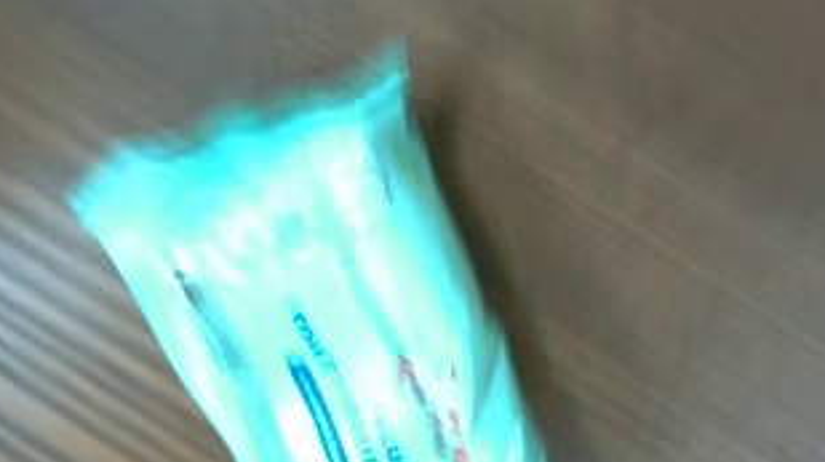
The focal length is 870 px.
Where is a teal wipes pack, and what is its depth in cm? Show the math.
Location: (268, 222)
Edges: (206, 413), (487, 313)
Size in pixels = sqrt((487 - 206)^2 + (413 - 313)^2) = 298 px
Actual size ≈ 6.6 cm
Depth = focal length * actual size / size in pixels = 870 * 6.6 / 298 = 19.3 cm
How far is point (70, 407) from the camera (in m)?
0.235
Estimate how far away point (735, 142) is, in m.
0.181
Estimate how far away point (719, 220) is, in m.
0.186
